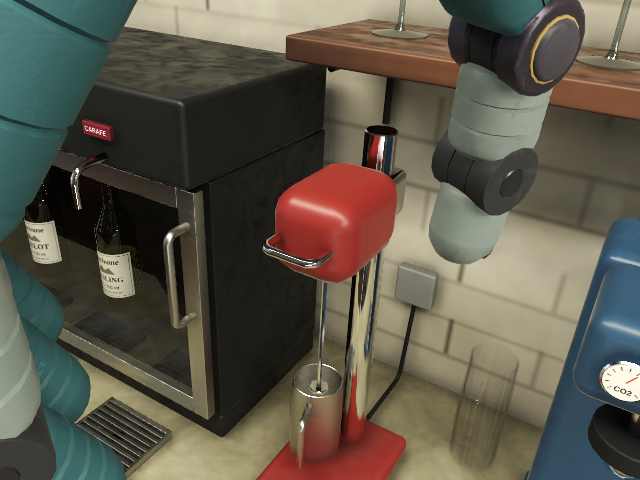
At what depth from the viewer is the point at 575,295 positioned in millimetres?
854

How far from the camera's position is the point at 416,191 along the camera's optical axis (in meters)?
0.926

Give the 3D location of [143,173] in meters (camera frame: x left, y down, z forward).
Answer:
(0.219, -0.083, 0.706)

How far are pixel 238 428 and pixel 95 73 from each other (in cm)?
92.3

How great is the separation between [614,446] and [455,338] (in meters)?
0.470

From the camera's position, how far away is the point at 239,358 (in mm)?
894

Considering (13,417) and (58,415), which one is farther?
(58,415)

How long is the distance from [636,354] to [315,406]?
1.470ft

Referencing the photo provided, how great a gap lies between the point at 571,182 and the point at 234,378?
580mm

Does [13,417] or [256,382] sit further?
[256,382]

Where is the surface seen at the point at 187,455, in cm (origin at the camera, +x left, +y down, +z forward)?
(20.8, 33.8, 89.2)

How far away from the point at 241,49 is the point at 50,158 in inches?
34.15

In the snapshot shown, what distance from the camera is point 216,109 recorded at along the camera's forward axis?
26.74 inches

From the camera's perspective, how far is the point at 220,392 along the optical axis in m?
0.874

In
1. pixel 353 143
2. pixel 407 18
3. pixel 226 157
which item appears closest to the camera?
pixel 226 157

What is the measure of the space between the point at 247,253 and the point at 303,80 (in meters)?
0.264

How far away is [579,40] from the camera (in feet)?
0.662

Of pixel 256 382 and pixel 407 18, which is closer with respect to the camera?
pixel 407 18

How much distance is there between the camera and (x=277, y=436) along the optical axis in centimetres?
93.4

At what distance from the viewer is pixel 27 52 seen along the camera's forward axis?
0.259 feet

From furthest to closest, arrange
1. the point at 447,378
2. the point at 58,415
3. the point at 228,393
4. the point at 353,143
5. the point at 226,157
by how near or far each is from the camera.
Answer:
the point at 447,378 → the point at 353,143 → the point at 228,393 → the point at 226,157 → the point at 58,415

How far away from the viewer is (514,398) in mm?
982

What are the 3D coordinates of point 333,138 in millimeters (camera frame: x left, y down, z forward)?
(-23, -173, 970)
